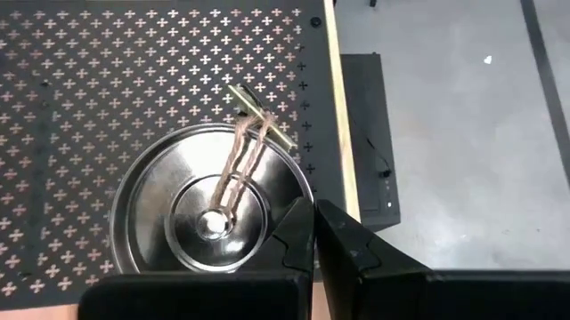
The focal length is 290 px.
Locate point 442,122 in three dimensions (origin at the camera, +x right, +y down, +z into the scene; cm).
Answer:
(67.4, -17.3, 127.3)

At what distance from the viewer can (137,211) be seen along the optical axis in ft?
0.387

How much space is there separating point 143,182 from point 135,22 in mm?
163

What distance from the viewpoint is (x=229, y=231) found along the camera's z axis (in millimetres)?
119

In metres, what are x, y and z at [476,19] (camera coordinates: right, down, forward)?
(0.925, -0.705, 1.414)

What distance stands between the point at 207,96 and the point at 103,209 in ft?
0.338

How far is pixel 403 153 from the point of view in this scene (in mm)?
1224

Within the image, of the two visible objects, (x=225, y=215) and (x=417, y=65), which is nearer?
(x=225, y=215)

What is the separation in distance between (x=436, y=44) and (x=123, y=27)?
1.477m

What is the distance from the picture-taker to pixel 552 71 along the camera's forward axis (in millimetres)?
1389

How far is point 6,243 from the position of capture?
0.180 m

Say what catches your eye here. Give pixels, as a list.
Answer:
- lidded tin [209,208]

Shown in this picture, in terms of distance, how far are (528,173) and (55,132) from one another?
1.610 meters

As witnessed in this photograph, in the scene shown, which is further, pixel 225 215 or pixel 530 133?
pixel 530 133

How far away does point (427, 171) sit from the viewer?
3.993 ft

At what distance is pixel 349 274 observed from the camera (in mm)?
63

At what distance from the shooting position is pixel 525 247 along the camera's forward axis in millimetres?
1179
